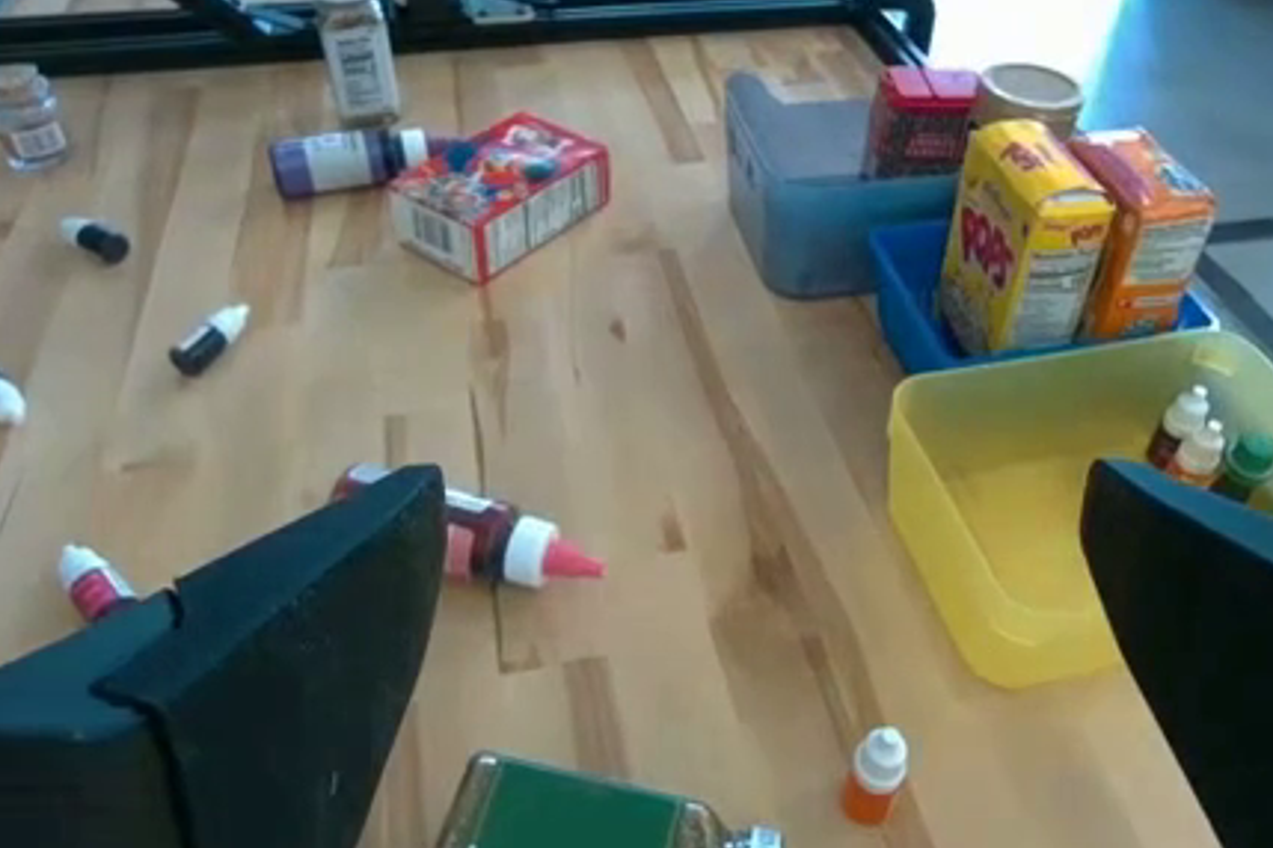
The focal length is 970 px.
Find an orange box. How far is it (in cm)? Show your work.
Position in the image: (1161, 197)
Endpoints: (1139, 132), (1152, 331)
Span in the image = sqrt((1152 - 1139)^2 + (331 - 132)^2) = 199 px
Actual span ≈ 9.6 cm
Depth = focal length * actual span / span in the image = 970 * 9.6 / 199 = 46.8 cm
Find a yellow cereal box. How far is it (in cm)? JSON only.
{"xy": [1031, 232], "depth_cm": 43.1}
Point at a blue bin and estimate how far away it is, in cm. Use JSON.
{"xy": [903, 247], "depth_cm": 52.5}
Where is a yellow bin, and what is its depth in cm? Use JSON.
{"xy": [1004, 428], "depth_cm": 45.4}
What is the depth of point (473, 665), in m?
0.384
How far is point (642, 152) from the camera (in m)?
0.679
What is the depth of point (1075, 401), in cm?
45.7
